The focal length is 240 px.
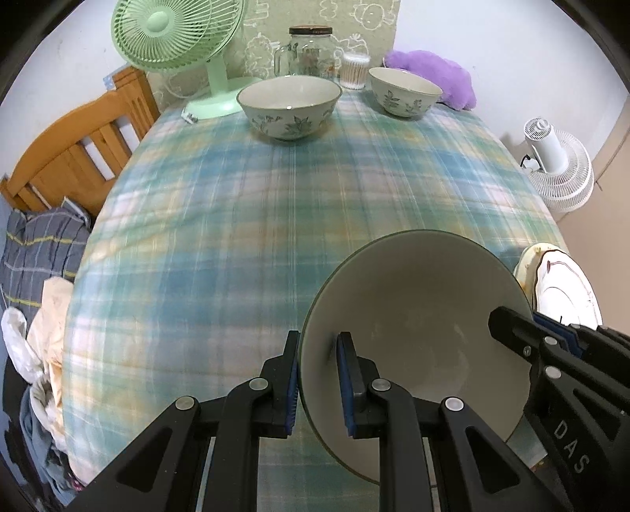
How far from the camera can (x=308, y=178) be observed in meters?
0.25

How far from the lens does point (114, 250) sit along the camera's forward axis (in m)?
0.20

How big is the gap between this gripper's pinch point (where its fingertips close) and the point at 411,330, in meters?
0.06

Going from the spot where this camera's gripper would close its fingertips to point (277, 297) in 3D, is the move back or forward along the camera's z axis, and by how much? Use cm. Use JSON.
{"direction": "forward", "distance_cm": 5.7}

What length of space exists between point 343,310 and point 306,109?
20.8 centimetres

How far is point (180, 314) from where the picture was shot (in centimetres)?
17.8

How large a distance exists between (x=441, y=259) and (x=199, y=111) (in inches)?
17.01

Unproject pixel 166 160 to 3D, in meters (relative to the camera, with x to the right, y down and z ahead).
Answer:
(-0.214, -0.162, 0.267)

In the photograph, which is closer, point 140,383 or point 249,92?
point 140,383

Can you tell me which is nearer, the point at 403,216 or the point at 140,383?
the point at 140,383

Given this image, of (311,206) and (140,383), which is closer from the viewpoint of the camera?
(140,383)

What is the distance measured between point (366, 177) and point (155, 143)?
1.127 ft

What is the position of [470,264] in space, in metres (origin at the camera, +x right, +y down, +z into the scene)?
(0.083, -0.005, 0.112)

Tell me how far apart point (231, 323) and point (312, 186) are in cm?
15.7

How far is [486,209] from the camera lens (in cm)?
24.2

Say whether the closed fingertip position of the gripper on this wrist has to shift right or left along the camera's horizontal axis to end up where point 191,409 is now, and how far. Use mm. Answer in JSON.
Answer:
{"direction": "left", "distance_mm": 40}

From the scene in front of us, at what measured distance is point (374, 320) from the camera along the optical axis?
0.13 meters

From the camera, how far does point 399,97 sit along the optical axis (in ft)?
0.88

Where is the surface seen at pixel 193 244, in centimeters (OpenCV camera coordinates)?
(-11.7, -2.9, 20.7)

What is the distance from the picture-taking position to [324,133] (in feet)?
0.94

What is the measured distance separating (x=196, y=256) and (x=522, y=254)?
0.31m

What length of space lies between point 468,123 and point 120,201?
24.47 inches

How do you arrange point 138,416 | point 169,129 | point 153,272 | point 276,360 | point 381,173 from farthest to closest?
1. point 169,129
2. point 381,173
3. point 153,272
4. point 138,416
5. point 276,360

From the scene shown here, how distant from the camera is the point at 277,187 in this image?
0.24 metres

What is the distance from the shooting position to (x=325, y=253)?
0.674 feet

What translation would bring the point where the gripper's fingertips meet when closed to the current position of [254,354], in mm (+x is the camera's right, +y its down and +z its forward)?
(-46, 24, 37)

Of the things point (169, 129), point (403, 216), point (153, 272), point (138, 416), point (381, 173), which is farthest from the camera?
point (169, 129)
